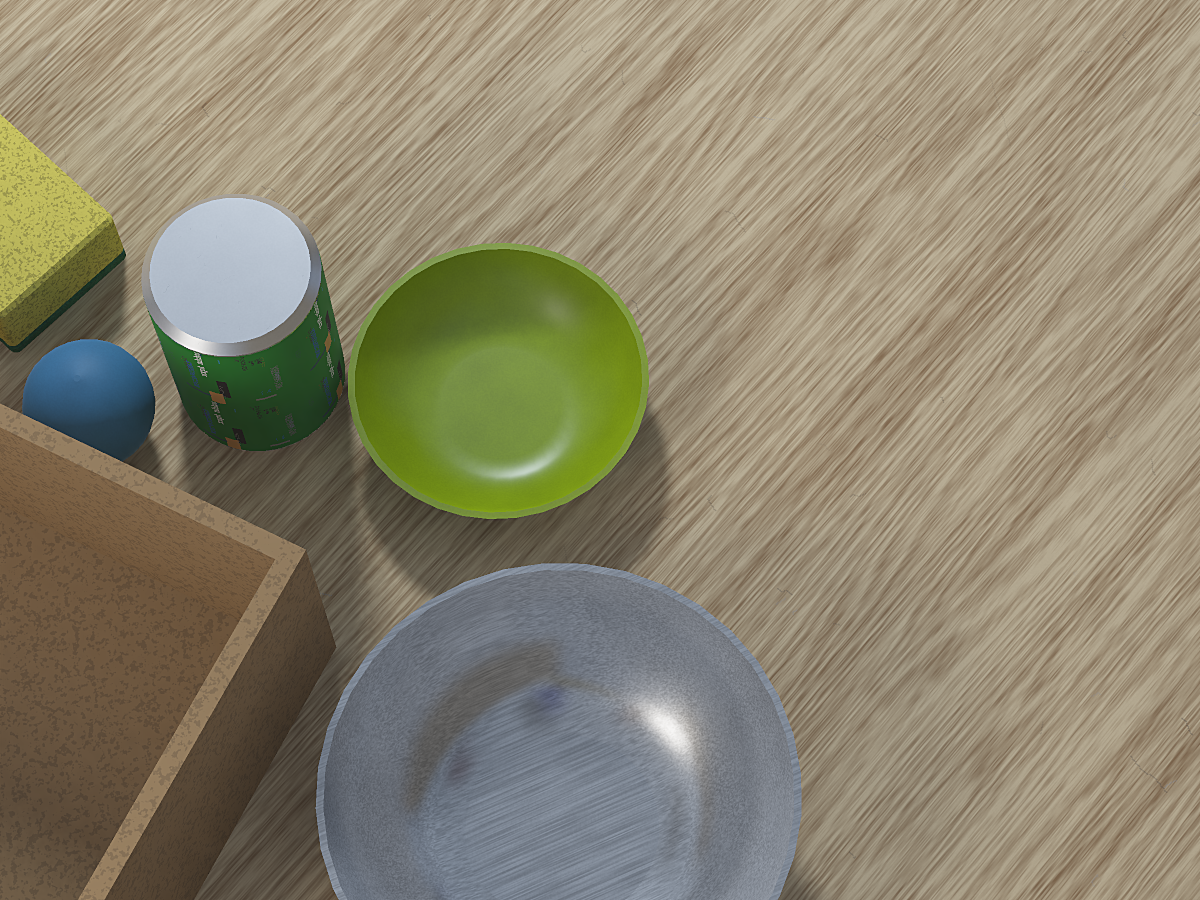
Query: In this picture, how far from the camera is the can at (245,321)? Use metres. Number only.
Result: 1.17
Query: In this picture, how far from the camera is the bowl at (498,380)? Use metres. Number only.
Result: 1.28
Query: In this picture, how far from the camera is the ball at (92,396)? Use metres. Number only.
Result: 1.22
Query: In this picture, how far from the camera is the surface at (220,291)? Use metres. Number only.
Result: 1.18
Query: In this picture, how far from the camera is the surface at (942,506)? Use metres. Number only.
Result: 1.25
